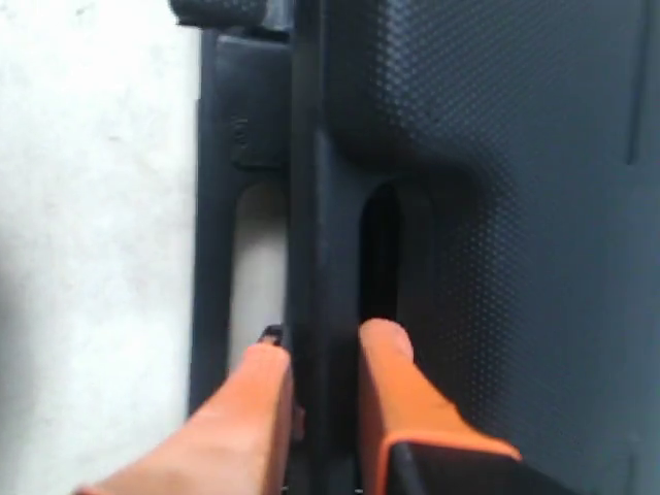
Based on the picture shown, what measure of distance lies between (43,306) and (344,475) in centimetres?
12.9

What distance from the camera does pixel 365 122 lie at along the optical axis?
0.344 ft

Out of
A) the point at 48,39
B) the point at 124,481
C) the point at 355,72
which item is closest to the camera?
the point at 124,481

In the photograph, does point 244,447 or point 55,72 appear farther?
point 55,72

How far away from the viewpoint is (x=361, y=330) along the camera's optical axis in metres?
0.113

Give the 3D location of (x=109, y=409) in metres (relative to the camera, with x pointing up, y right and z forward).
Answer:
(-0.068, -0.082, 0.192)

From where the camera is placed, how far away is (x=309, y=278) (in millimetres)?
108

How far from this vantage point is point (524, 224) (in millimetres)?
124

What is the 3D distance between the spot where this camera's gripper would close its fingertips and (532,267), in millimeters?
56

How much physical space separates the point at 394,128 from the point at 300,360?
0.174ft

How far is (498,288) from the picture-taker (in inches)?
4.89

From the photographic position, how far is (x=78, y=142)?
181 millimetres

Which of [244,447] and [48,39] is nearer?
[244,447]

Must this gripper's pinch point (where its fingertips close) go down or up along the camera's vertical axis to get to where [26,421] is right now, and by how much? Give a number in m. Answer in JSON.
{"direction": "down", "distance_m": 0.037}

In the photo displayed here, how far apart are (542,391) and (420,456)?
80 mm

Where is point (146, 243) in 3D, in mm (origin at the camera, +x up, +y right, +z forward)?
(-6, -68, 191)

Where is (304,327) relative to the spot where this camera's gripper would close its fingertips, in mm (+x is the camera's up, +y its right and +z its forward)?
(10, -5, -11)

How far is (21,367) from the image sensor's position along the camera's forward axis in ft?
0.594

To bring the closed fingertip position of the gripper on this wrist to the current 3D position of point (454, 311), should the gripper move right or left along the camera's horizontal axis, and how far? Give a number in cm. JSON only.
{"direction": "right", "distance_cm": 3.2}

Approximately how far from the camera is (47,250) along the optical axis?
0.181 metres

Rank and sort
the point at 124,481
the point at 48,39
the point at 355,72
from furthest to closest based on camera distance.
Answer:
the point at 48,39 > the point at 355,72 > the point at 124,481

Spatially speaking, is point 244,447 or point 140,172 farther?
point 140,172

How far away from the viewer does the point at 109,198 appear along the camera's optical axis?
0.186m

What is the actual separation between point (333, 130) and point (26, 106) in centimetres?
12.6

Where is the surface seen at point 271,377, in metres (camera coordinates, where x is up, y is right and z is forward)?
(-0.027, -0.010, 0.090)

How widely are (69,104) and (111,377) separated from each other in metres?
0.100

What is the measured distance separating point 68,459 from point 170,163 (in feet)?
0.377
